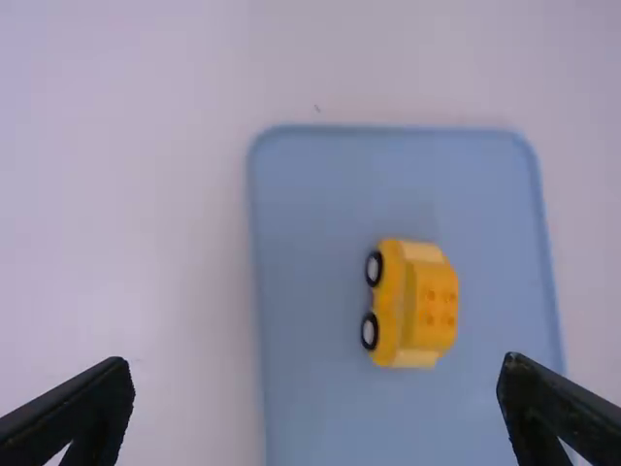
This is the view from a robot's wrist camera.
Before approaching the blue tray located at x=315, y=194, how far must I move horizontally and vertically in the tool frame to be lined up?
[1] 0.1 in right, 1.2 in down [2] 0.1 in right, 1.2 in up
1

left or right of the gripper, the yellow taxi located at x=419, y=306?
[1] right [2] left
1

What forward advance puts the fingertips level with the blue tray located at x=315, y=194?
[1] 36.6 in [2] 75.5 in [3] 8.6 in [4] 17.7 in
3

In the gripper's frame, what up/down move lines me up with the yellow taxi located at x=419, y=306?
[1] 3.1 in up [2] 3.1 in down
2

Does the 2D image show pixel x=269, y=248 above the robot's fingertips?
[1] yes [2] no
1

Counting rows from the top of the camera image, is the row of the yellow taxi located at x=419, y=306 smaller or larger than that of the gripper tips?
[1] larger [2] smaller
2

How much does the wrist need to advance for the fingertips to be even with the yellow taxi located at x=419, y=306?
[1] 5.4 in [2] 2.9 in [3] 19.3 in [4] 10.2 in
1

